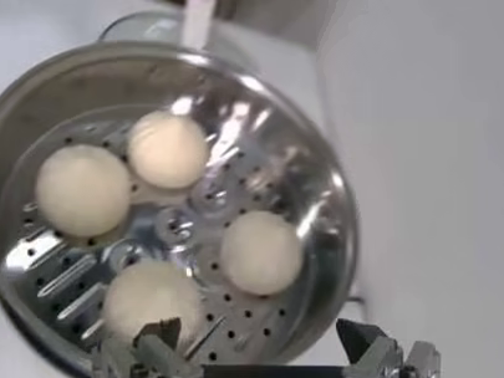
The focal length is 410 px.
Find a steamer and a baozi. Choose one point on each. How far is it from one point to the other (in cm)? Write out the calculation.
Steamer: pixel (326, 200), depth ≈ 37.8 cm
Baozi: pixel (261, 253), depth ≈ 35.3 cm
Difference across the image ≈ 7.6 cm
Depth difference = 37.8 - 35.3 = 2.5 cm
Total distance = sqrt(difference across the image^2 + depth difference^2) = sqrt(7.6^2 + 2.5^2) = 8.0 cm
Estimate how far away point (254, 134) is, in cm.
44.1
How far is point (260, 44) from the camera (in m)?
0.827
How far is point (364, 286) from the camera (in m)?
0.598
